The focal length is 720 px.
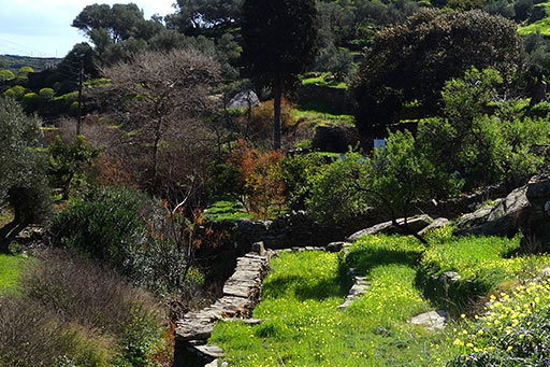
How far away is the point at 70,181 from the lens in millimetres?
33933

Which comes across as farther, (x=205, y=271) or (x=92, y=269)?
(x=205, y=271)

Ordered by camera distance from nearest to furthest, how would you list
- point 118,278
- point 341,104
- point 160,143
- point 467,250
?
point 467,250
point 118,278
point 160,143
point 341,104

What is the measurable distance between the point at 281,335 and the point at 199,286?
8573 millimetres

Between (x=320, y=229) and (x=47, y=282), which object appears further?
(x=320, y=229)

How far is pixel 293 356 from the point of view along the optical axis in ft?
42.6

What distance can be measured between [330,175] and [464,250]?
703cm

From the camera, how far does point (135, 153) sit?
118 ft

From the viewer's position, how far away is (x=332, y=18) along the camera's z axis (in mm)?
64637

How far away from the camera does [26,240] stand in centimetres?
3048

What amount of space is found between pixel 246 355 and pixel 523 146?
37.0ft

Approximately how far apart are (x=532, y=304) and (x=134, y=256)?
1525 centimetres

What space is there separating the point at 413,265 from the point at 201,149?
18925 mm

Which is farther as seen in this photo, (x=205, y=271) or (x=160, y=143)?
(x=160, y=143)

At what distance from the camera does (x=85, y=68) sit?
218 ft

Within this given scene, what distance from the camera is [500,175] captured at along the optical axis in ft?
71.9

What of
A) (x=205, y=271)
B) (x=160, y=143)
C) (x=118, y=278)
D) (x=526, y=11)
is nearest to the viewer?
(x=118, y=278)

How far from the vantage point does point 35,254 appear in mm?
24062

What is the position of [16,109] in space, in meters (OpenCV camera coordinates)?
(-9.21, -2.75, 28.02)

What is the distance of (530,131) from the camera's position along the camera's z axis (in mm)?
21217

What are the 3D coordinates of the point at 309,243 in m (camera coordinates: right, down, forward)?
(1.31, 2.15, 26.14)

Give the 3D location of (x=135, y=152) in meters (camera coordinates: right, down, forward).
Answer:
(-6.47, -1.54, 35.93)

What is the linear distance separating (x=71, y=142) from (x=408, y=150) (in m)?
22.9
